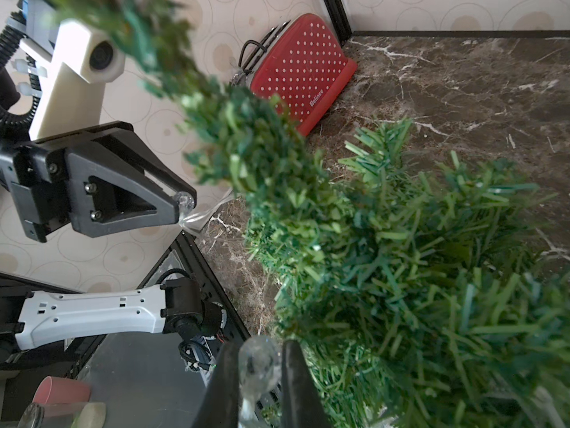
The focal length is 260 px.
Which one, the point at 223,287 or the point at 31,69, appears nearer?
the point at 31,69

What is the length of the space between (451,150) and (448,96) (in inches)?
4.65

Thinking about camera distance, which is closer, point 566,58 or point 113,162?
point 113,162

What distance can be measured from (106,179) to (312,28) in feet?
1.843

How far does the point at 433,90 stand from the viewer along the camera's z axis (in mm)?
541

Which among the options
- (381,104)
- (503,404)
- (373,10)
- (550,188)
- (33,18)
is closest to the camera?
(503,404)

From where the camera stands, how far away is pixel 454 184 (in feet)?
0.443

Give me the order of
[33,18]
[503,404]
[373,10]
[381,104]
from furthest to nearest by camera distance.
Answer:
[373,10] → [381,104] → [33,18] → [503,404]

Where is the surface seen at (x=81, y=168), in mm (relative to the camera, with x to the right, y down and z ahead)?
(-138, -28, 163)

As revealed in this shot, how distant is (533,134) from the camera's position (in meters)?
0.423

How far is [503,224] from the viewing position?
0.572ft

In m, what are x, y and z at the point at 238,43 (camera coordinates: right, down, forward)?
(-0.119, -0.398, 0.638)

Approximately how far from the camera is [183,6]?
0.530 metres

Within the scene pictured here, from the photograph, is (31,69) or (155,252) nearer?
(31,69)

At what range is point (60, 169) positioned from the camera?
0.523ft

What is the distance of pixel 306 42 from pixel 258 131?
608 mm

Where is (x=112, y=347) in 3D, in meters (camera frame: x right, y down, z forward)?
(-0.496, 0.356, 0.712)

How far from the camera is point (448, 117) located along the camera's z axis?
501 millimetres

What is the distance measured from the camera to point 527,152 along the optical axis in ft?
1.368

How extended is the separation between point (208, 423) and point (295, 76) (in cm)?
61.7

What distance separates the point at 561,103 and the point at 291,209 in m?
0.554

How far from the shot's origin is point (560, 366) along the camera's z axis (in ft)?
0.321

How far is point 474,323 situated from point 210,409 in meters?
0.095
